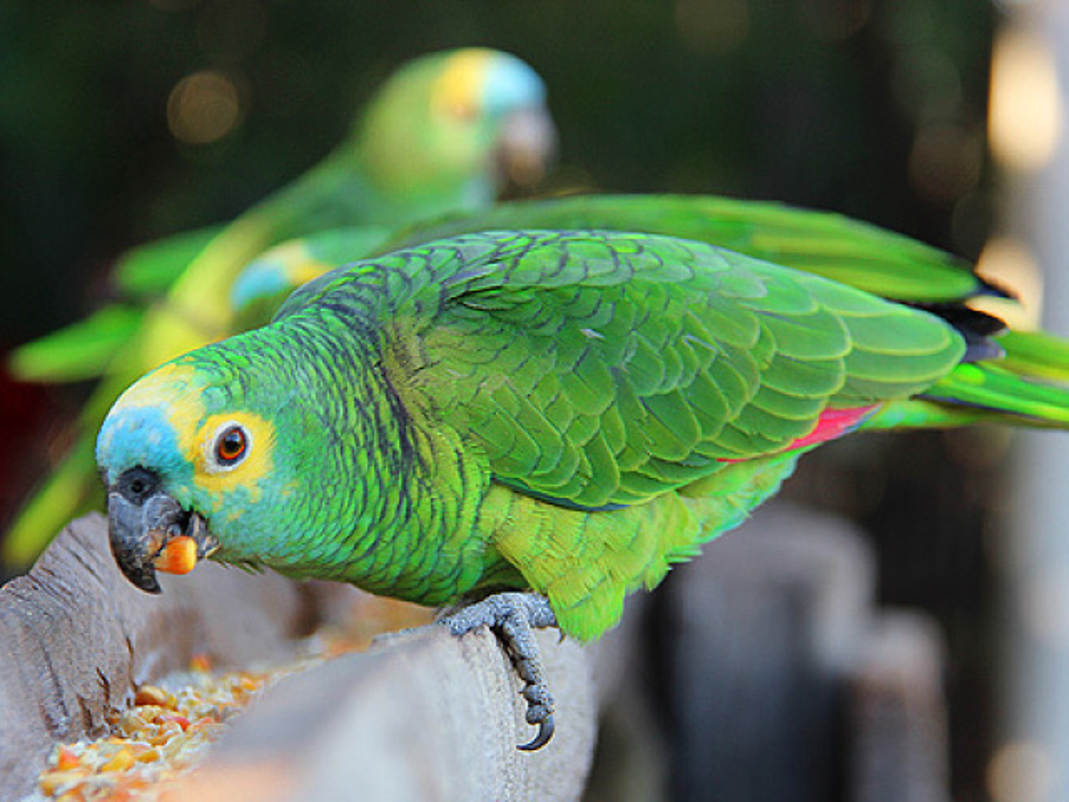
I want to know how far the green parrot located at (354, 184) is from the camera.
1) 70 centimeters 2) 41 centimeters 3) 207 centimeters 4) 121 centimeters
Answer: 1
